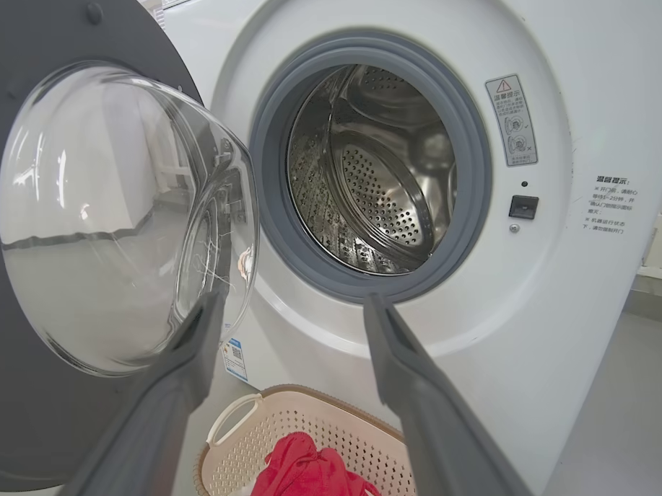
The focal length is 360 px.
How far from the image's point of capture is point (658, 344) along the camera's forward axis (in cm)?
92.4

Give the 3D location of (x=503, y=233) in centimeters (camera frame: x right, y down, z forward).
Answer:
(17.5, -1.3, 39.0)

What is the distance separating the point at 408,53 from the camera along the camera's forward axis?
0.379 meters

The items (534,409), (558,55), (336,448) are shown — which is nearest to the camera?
(558,55)

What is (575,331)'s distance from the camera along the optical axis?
0.366m

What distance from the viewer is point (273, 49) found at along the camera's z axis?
459 mm

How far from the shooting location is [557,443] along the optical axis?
0.409m

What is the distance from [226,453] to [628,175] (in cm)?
56.7

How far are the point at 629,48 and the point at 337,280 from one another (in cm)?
38.3

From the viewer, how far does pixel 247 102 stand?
1.666ft

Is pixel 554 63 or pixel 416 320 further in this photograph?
pixel 416 320

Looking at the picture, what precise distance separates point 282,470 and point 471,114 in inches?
17.40

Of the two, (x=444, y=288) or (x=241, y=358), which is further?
(x=241, y=358)

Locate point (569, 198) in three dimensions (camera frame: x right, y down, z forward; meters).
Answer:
(0.206, -0.042, 0.336)

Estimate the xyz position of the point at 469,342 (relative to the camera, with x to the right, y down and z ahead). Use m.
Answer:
(0.160, 0.112, 0.428)

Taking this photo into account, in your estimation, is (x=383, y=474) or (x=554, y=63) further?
(x=383, y=474)

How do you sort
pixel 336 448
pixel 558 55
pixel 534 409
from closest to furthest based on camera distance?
1. pixel 558 55
2. pixel 534 409
3. pixel 336 448

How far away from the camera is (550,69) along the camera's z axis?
1.037 feet

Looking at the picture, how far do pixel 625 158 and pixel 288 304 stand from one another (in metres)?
0.451

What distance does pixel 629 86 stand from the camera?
293 millimetres

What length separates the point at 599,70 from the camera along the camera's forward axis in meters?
0.299

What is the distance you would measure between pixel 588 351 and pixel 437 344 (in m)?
0.154

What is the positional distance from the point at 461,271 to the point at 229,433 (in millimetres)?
399
